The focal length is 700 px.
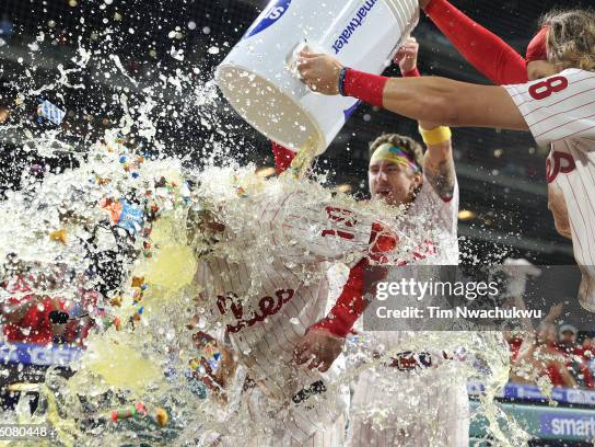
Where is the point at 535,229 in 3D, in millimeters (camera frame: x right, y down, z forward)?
(4689, 119, 13737)

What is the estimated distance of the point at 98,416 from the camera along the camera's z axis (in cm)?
244

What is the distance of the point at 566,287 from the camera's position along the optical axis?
2629 millimetres

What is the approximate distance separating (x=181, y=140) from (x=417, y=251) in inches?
193

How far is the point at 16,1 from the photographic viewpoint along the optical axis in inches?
276

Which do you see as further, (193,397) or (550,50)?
(193,397)

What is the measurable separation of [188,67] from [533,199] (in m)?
8.32

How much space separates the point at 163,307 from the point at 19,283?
124 cm

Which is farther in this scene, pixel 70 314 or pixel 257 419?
pixel 70 314

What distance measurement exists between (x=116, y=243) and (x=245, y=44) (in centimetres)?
75

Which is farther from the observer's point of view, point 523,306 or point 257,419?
point 523,306

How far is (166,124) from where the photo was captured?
6905mm

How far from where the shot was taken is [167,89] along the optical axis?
789 cm

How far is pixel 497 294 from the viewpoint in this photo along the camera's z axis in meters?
3.01

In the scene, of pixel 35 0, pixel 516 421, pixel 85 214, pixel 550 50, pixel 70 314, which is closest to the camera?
pixel 550 50

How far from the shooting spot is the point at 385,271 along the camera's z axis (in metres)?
2.20

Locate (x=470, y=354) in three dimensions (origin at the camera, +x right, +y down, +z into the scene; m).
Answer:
(0.71, 0.53, 2.84)

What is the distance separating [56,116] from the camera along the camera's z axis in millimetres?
3010

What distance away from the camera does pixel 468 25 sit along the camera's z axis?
268cm

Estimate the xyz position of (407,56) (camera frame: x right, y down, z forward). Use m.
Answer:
(0.46, -0.69, 2.89)

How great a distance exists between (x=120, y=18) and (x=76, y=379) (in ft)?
14.5

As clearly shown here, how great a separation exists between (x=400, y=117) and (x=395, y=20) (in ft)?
26.2

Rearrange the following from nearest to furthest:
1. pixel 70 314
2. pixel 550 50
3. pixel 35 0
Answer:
pixel 550 50, pixel 70 314, pixel 35 0
